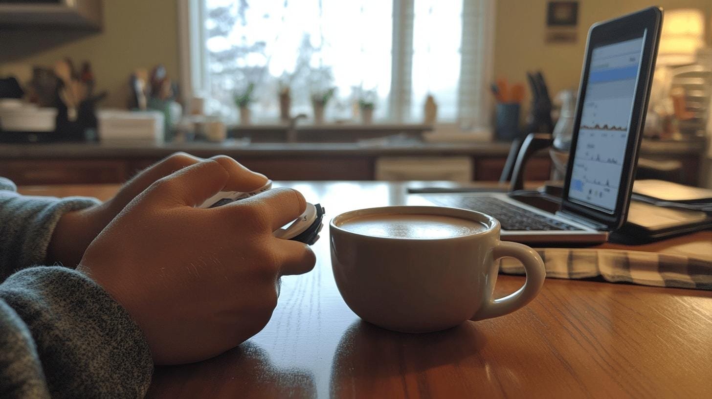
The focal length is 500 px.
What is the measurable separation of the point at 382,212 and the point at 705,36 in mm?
3177

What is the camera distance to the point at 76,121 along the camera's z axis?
259 centimetres

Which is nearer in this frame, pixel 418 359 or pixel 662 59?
pixel 418 359

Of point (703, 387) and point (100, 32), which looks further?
point (100, 32)

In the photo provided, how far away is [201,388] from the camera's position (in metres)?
0.31

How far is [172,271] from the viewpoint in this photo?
0.33m

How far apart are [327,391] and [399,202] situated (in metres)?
0.62

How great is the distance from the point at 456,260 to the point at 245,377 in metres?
0.16

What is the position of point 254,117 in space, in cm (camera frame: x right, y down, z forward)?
(-59, -48, 289)

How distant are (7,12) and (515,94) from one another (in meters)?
2.55

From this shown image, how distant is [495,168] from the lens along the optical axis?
2.20 metres

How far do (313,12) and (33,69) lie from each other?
1530mm

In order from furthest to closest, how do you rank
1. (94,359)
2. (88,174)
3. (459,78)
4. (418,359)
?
(459,78) → (88,174) → (418,359) → (94,359)

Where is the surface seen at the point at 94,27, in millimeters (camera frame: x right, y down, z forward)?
(-1404, -924, 2662)

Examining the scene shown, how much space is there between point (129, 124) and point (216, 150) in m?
0.55

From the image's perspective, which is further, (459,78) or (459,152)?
(459,78)

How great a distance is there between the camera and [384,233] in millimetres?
382

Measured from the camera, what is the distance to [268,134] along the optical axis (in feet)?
9.34

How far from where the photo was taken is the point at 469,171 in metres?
2.18

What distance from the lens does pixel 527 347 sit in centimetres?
36

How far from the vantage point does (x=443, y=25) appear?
9.41 ft

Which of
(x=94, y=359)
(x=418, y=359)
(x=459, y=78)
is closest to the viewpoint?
(x=94, y=359)

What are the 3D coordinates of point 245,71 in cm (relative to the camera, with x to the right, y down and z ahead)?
(-64, -74, 287)
